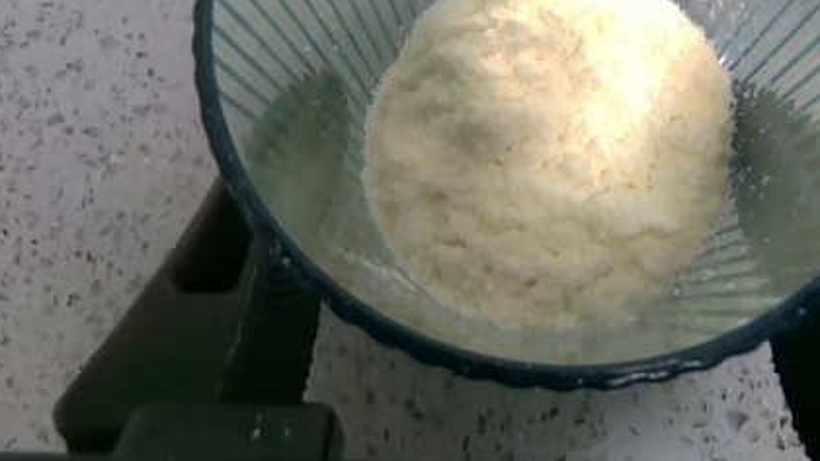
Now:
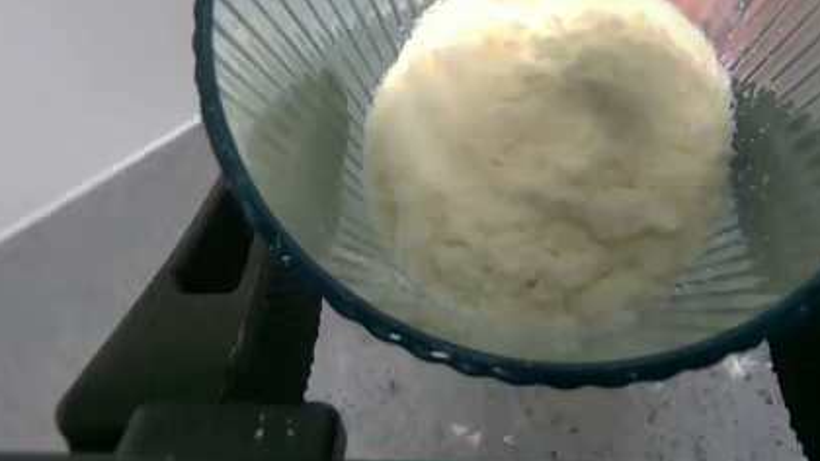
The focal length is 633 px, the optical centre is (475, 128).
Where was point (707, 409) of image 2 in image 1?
out of view
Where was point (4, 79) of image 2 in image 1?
out of view
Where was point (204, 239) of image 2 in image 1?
on the gripper
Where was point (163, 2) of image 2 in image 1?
out of view
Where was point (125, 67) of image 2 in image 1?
out of view
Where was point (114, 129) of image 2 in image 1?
out of view
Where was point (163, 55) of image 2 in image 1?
out of view
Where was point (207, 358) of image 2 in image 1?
on the gripper
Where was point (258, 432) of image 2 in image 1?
on the gripper
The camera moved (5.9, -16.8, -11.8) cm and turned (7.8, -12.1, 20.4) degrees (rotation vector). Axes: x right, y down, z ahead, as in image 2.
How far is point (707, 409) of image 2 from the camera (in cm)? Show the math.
Same point in image 1: out of view, so can't triangulate
Estimated depth ≈ 26.8 cm
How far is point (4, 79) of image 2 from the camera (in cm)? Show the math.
Same point in image 1: out of view, so can't triangulate
Estimated depth ≈ 39.0 cm
